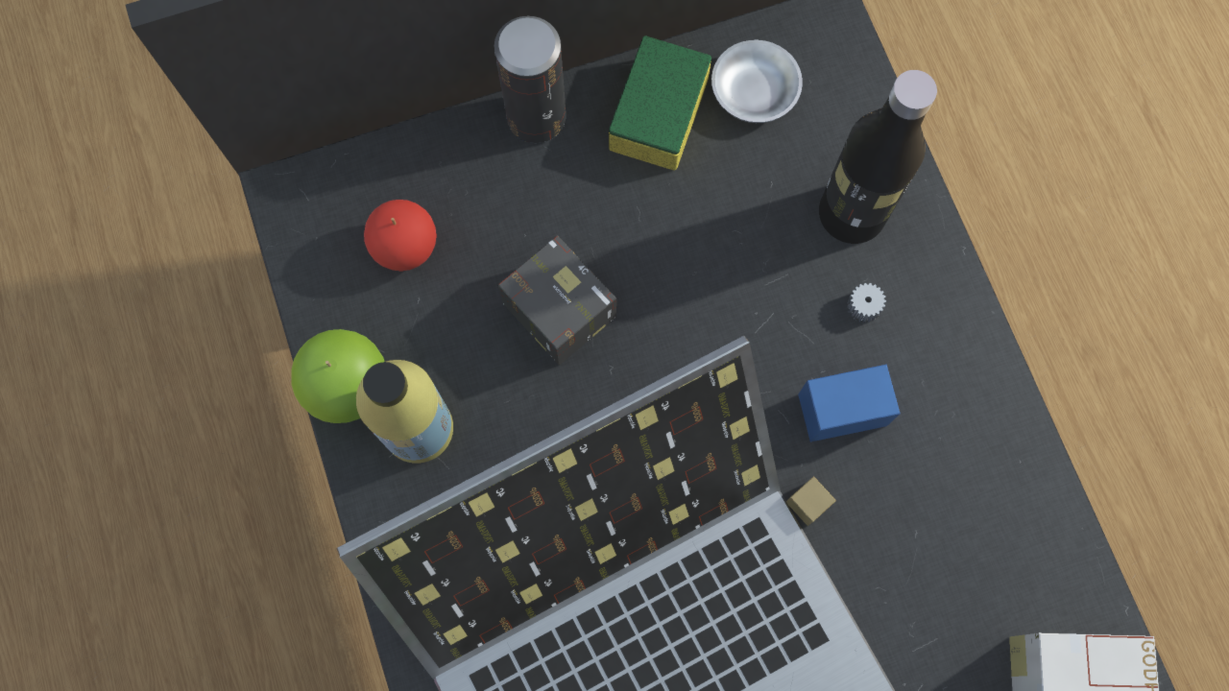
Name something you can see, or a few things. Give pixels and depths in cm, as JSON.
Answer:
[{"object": "sponge", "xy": [659, 103], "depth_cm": 106.9}, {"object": "bowl", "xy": [757, 81], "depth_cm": 111.5}]

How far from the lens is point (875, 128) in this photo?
91.7 cm

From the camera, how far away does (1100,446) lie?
1.652 meters

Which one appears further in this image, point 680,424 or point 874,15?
point 874,15

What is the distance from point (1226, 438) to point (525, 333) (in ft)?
3.571

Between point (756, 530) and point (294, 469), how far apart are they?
0.839 m

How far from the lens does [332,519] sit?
1.623 m

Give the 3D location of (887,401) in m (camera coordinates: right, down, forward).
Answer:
(0.219, 0.045, 0.989)

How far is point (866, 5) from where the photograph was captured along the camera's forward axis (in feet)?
5.998

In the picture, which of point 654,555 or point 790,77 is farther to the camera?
point 790,77

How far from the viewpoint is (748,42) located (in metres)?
1.106

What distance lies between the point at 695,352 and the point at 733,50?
10.97 inches

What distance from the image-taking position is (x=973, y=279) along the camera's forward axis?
1.069m

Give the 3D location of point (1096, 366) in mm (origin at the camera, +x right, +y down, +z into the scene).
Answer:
(658, 28, 1682)

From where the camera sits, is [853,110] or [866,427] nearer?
[866,427]

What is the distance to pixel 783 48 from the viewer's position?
1.105 m

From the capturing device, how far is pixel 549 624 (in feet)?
3.211

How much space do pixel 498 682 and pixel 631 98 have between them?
19.72 inches
